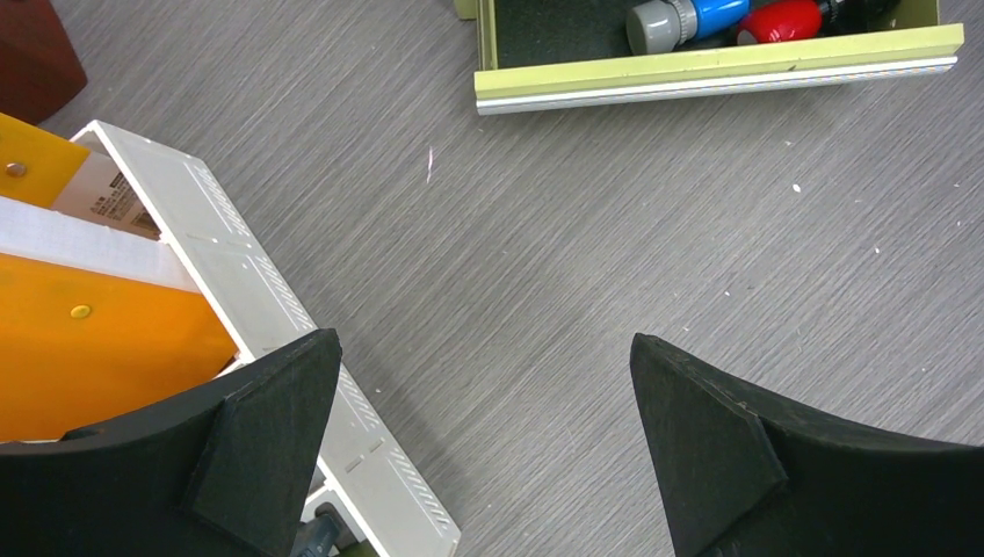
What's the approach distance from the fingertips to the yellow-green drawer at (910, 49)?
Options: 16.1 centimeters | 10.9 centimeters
16.1 centimeters
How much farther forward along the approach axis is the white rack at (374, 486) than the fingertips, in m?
0.010 meters
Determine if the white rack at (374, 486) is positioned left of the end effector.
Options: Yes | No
Yes
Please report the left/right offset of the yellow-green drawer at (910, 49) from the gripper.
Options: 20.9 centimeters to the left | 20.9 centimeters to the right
20.9 centimeters to the right
